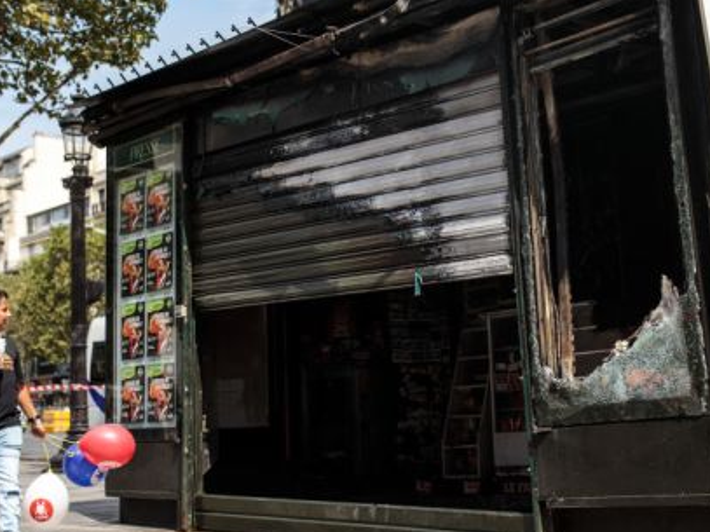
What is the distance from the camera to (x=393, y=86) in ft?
24.4

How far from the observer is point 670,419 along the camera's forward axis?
562 centimetres

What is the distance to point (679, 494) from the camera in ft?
18.1

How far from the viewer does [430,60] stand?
715 centimetres

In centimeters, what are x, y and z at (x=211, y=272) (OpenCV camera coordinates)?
(-126, 6, 881)

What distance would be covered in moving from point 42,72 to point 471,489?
14217 mm

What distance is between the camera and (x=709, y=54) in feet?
18.0

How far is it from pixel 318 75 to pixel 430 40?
1183 mm

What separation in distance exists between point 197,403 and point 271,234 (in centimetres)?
171

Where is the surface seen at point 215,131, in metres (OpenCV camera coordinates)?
(-1.25, -1.20, 8.89)

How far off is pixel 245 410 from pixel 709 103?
626 centimetres

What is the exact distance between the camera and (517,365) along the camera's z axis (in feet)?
32.2

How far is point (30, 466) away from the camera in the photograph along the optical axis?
60.6ft

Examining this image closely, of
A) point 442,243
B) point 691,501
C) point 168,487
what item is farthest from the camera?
point 168,487

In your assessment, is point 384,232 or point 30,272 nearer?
point 384,232

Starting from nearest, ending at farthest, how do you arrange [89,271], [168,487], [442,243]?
[442,243]
[168,487]
[89,271]

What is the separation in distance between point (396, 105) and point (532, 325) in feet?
6.69

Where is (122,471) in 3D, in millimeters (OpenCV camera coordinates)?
(-2155, 1909, 9307)

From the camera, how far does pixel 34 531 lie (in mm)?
9105

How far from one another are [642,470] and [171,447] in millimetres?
4538

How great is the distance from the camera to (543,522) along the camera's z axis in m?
6.24

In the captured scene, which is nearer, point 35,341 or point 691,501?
point 691,501

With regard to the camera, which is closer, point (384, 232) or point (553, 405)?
point (553, 405)
